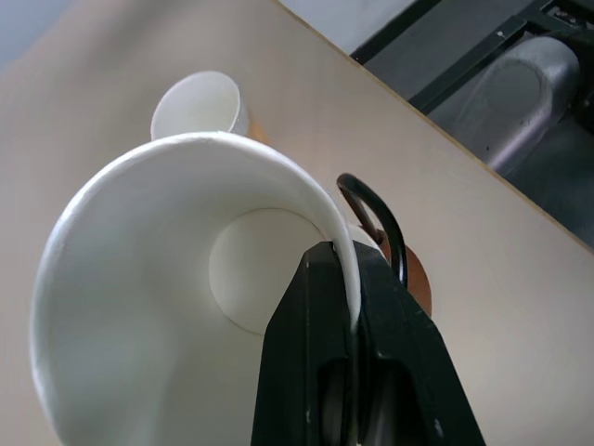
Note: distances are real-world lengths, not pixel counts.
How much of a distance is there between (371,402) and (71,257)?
0.065 meters

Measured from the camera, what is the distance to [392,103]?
30.3 centimetres

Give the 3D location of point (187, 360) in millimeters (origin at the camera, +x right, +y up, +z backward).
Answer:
(-34, -43, -114)

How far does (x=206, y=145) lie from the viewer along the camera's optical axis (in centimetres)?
6.5

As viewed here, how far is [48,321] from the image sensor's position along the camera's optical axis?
0.073 meters

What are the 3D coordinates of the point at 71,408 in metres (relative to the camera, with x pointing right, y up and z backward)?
(-0.045, -0.037, -0.072)

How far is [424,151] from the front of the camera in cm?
28.3

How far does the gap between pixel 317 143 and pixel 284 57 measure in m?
0.107

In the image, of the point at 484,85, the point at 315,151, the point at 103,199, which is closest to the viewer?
the point at 103,199

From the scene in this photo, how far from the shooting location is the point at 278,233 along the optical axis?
0.139 metres

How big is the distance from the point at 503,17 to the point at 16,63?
109.3 centimetres

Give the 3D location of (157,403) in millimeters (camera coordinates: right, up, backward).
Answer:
(-36, -46, -94)

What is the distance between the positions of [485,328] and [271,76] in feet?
0.930

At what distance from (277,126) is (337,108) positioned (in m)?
0.056

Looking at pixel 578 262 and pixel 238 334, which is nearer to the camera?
pixel 238 334

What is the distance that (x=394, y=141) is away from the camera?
11.53 inches

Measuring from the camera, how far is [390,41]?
3.462 ft

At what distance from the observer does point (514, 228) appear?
246 mm

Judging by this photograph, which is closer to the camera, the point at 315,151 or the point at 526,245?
the point at 526,245

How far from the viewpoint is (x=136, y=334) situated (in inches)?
3.92

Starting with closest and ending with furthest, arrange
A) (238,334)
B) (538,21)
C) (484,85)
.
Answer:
(238,334) → (484,85) → (538,21)

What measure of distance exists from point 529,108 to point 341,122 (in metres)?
0.210
